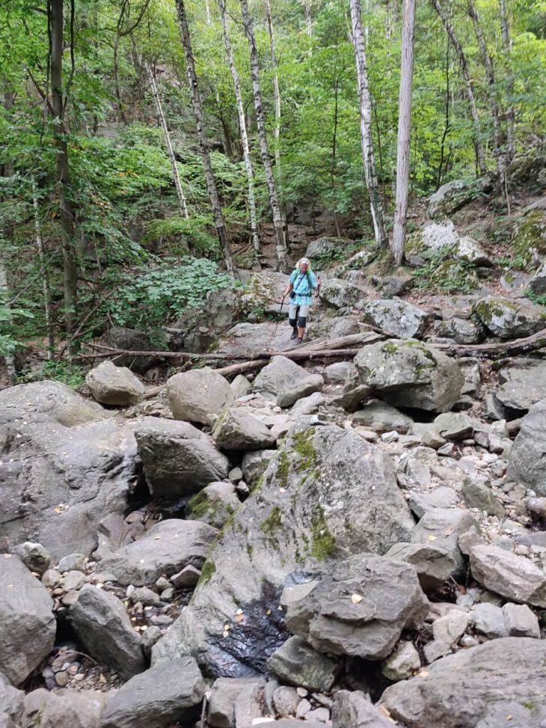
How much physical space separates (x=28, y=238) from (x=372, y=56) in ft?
39.4

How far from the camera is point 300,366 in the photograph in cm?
871

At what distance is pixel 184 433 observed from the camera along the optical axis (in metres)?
5.60

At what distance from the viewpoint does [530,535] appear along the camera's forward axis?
3672 millimetres

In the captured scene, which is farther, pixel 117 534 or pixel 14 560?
pixel 117 534

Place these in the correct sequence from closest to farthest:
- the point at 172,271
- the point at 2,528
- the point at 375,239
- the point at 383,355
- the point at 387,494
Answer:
the point at 387,494 → the point at 2,528 → the point at 383,355 → the point at 172,271 → the point at 375,239

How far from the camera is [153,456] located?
544cm

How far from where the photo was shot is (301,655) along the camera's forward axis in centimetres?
307

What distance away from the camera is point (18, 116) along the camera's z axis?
1053 centimetres

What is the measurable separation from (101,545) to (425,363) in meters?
4.62

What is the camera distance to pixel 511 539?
3.70m

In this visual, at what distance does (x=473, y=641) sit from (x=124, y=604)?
2.91 m

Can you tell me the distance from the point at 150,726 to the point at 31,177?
33.3ft

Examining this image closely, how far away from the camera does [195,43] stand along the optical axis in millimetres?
20437

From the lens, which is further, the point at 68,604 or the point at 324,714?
the point at 68,604

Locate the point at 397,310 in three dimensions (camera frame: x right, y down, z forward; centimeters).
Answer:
(251, -109, 915)

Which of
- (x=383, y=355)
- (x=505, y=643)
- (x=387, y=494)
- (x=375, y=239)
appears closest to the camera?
(x=505, y=643)

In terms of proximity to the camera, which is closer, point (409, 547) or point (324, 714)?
point (324, 714)

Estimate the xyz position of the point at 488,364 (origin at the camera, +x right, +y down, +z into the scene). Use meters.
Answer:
(3.62, 0.01, 7.61)

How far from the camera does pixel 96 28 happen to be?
1046 cm

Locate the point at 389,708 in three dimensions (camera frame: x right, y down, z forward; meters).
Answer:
(0.63, 1.86, 2.48)

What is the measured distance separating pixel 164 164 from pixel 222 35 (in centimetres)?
893

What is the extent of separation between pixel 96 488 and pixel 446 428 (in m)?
4.37
